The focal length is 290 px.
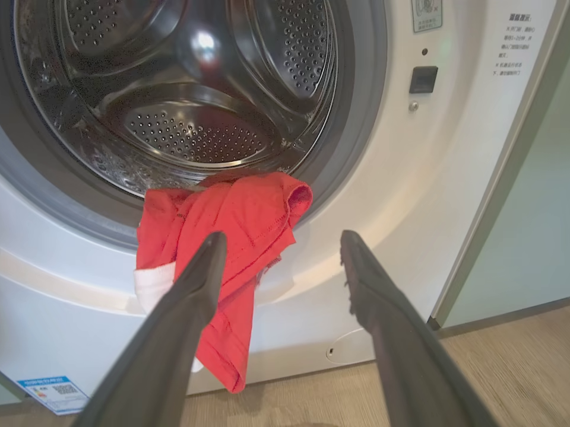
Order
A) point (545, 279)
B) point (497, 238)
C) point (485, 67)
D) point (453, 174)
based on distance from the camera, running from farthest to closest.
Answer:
point (545, 279) → point (497, 238) → point (453, 174) → point (485, 67)

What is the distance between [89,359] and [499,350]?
69.5cm

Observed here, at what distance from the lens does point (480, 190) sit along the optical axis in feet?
1.024

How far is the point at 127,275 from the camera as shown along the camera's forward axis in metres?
0.324

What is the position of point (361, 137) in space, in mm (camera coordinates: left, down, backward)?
(-72, -72, -272)

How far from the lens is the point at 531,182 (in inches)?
12.94

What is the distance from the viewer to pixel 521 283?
0.462 m

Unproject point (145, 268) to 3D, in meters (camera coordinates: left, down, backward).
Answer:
(0.132, 0.053, -0.280)

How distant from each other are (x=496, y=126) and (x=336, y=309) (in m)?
0.284

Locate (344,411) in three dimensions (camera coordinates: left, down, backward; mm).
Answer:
(-97, 327, -479)

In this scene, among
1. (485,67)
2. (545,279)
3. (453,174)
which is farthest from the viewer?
(545,279)

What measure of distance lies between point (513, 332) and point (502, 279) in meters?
0.240

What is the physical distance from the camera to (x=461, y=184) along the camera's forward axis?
303mm

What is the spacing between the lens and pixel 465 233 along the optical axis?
0.352m

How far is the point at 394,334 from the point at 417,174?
264 millimetres

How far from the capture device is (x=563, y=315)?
605mm

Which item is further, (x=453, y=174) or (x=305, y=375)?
(x=305, y=375)

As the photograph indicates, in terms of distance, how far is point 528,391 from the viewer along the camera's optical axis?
48.5 cm

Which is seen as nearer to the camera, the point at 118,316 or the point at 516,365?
the point at 118,316

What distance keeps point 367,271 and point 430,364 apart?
2.9 cm

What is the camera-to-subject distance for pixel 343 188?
0.307 m

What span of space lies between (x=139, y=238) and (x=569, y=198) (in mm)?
526

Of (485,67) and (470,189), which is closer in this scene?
(485,67)
